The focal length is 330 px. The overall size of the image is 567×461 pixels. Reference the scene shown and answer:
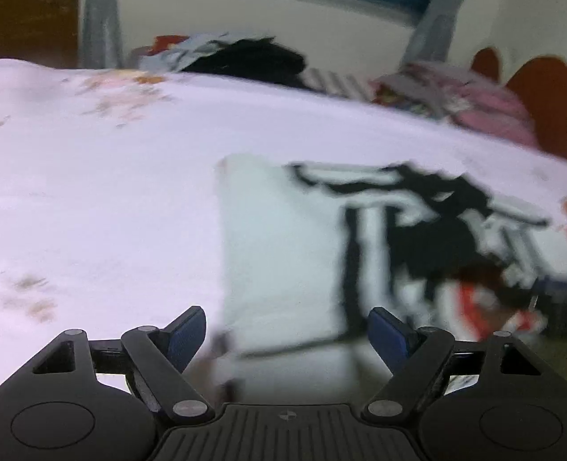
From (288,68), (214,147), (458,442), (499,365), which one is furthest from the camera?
(288,68)

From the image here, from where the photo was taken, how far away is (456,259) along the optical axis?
0.26 m

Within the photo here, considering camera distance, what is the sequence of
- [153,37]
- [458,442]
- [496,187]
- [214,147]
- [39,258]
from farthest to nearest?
[153,37] → [496,187] → [214,147] → [39,258] → [458,442]

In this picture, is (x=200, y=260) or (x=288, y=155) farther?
(x=288, y=155)

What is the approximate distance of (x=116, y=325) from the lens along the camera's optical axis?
18.1cm

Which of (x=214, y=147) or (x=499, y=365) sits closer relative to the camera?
(x=499, y=365)

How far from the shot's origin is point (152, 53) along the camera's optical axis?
115.4 centimetres

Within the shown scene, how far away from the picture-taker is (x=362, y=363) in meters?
0.19

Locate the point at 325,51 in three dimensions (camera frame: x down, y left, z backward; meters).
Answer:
(-0.996, -0.233, -1.655)

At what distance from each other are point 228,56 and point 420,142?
0.90m

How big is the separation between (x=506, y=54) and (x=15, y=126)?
2050mm

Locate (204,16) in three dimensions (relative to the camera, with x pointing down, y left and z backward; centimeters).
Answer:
(-113.9, 42.3, -146.7)

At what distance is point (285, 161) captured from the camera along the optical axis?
346mm

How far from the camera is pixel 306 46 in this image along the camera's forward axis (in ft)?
5.34

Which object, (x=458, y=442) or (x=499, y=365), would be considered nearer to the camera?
(x=458, y=442)

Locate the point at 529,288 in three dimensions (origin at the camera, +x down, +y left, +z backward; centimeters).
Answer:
(5.5, -23.8, -25.4)

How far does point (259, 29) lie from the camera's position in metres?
1.55

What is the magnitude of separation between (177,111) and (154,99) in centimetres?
5.3

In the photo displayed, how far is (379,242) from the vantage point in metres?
0.26

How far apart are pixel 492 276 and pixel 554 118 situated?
140.6 centimetres

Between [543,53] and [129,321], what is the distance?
1.88 metres

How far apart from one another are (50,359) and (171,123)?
34.7 cm

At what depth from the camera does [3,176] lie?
0.805 ft
